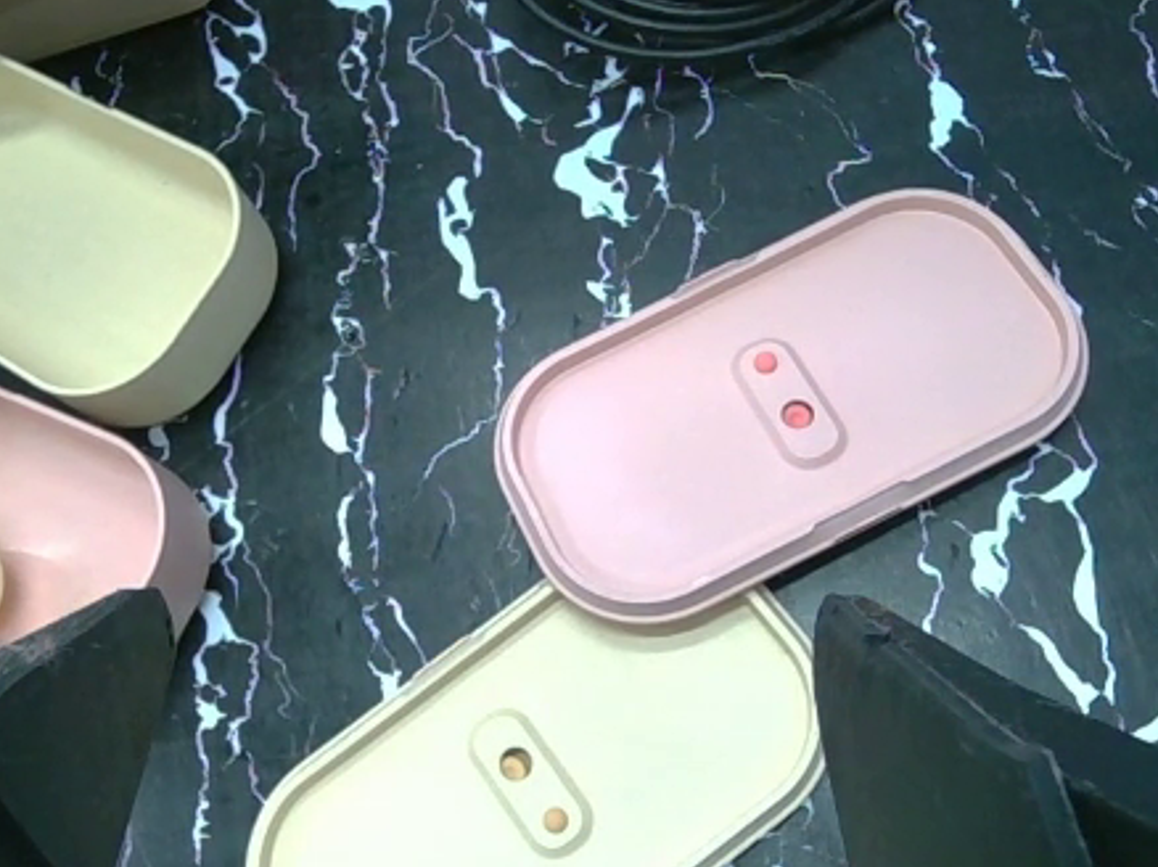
**Question:** To push the pink lid at [855, 366] off the farther of the photo's left and right edges, which side of it do I poke, right or left?
**Answer:** Right.

**Question:** Is the pink lid at [855, 366] lost if only the right half of the frame is kept?
**Answer:** No.

